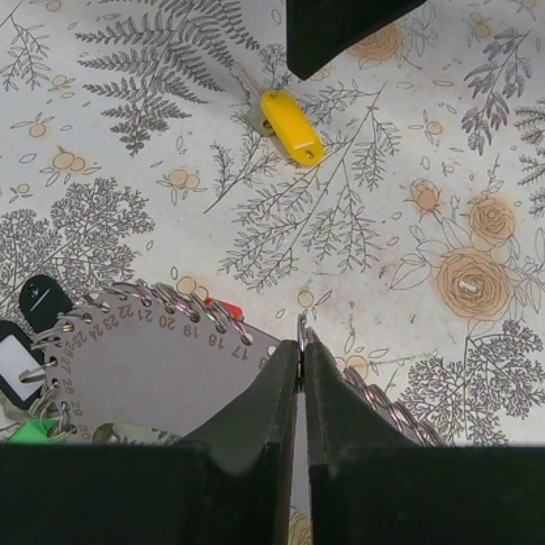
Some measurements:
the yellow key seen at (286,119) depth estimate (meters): 0.27
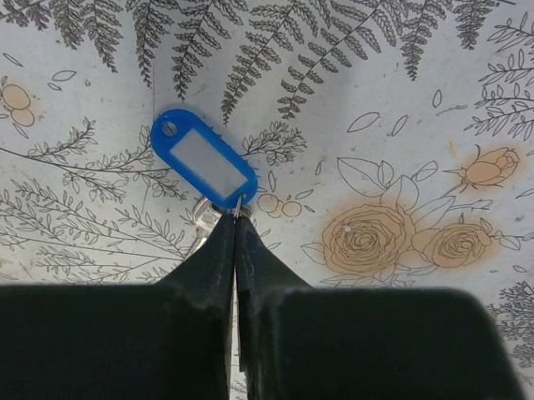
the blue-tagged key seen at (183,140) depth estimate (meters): 0.14
